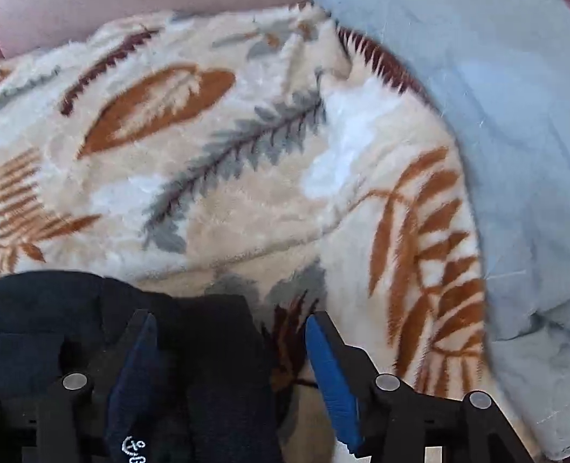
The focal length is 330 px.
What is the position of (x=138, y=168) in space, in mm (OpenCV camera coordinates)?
(-113, -49, 237)

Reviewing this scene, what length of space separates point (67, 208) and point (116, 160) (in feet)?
0.19

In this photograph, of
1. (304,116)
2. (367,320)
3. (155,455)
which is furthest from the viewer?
(304,116)

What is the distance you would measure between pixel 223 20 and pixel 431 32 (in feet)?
1.02

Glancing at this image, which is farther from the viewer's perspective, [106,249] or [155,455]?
[106,249]

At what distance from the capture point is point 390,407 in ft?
0.23

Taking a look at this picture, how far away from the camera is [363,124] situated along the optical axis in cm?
20.6

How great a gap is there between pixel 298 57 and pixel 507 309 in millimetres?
311

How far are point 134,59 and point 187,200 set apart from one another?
0.25m

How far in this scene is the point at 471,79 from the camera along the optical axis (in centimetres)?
20.3

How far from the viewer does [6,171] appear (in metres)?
0.23

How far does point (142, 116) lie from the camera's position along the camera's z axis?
27.3 cm

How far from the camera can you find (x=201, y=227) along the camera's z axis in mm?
209

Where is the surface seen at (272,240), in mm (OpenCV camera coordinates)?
(-8, 5, 210)

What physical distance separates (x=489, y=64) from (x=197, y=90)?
267mm

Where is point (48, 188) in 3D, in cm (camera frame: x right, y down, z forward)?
(-19.1, -3.6, 21.9)

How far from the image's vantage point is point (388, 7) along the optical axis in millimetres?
280

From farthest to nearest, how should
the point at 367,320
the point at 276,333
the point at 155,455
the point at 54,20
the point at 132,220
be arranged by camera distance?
the point at 54,20
the point at 132,220
the point at 276,333
the point at 367,320
the point at 155,455

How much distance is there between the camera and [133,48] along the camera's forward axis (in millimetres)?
351

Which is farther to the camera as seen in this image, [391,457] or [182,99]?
[182,99]

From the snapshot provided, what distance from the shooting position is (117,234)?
0.20 metres

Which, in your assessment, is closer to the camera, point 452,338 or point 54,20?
point 452,338

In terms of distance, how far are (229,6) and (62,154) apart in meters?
0.39
